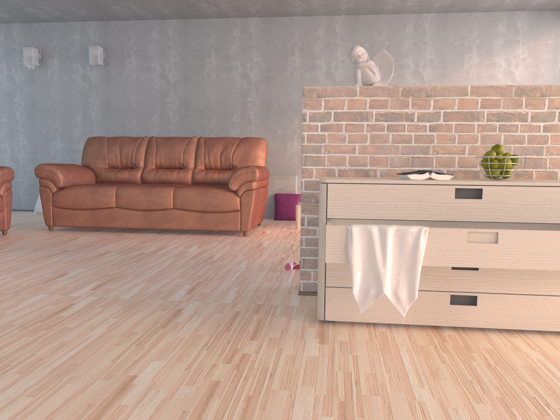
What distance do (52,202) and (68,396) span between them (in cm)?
366

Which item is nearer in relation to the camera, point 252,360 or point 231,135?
point 252,360

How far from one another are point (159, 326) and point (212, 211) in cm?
253

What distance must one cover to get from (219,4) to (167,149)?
178cm

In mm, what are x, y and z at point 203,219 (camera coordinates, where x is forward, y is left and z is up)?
(4499, 708, -89)

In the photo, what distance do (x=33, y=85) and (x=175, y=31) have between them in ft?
6.69

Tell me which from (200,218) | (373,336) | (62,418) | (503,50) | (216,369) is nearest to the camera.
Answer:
(62,418)

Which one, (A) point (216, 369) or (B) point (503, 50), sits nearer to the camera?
(A) point (216, 369)

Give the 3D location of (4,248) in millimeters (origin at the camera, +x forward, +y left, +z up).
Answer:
(3746, 2131, -298)

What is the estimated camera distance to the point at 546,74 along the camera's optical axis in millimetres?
5665

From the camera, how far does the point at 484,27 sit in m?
5.69

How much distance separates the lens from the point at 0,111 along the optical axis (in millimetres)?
6482

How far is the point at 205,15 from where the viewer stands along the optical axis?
591 cm

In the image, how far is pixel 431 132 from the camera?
7.74 ft

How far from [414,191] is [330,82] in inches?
168

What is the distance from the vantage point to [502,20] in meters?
5.66

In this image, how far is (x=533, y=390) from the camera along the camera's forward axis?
1466 millimetres

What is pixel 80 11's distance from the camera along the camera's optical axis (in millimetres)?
5809

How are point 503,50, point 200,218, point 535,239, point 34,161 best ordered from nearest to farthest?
point 535,239 < point 200,218 < point 503,50 < point 34,161

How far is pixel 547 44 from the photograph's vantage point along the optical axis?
5635 millimetres

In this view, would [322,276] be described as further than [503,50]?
No

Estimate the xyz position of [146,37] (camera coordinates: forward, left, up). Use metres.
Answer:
(6.17, 1.70, 2.19)

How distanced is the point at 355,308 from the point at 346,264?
0.61 ft
